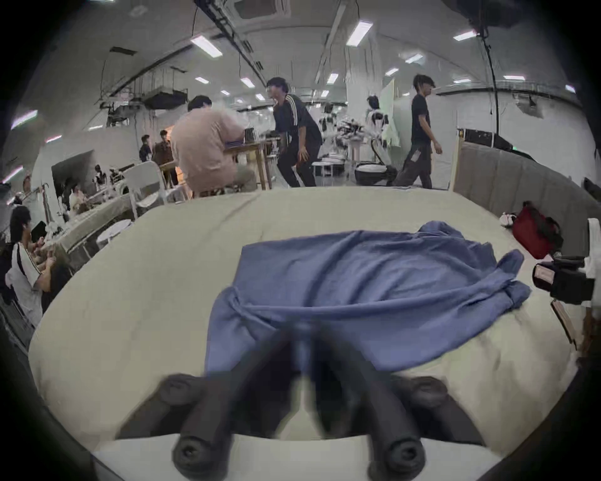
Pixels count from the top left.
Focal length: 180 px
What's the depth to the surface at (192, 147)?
I'd estimate 1.010 m.
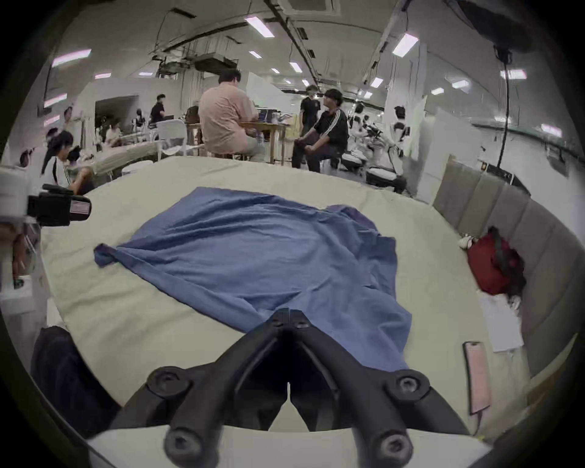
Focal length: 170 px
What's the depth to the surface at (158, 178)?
I'd estimate 0.674 m.
